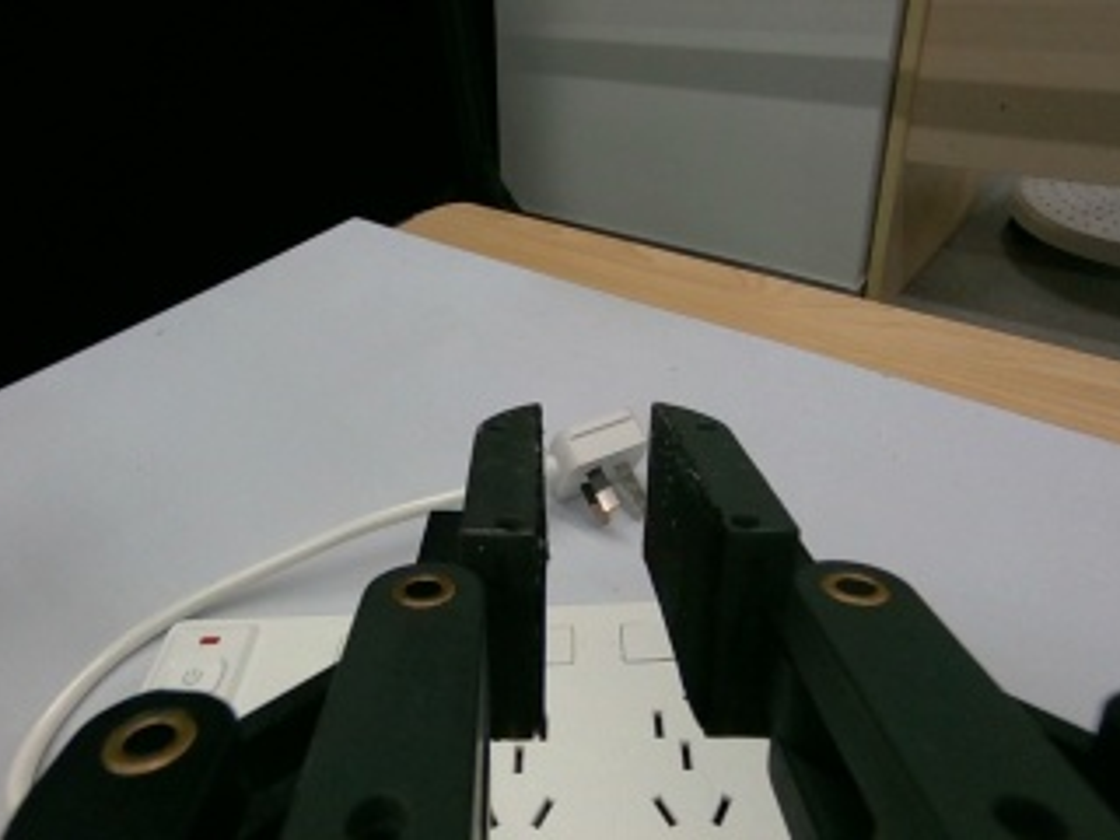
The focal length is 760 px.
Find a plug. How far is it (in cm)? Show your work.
Position in the image: (596, 449)
Edges: (598, 421), (598, 519)
Size in the image = 519 - 421 = 98 px
Physical size ≈ 3.9 cm
Depth = focal length × physical size / size in the image = 760 × 3.9 / 98 = 30.2 cm
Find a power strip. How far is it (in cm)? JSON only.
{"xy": [628, 775], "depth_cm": 19.3}
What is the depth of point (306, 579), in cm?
29.4
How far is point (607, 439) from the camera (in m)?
0.288
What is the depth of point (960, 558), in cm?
26.5
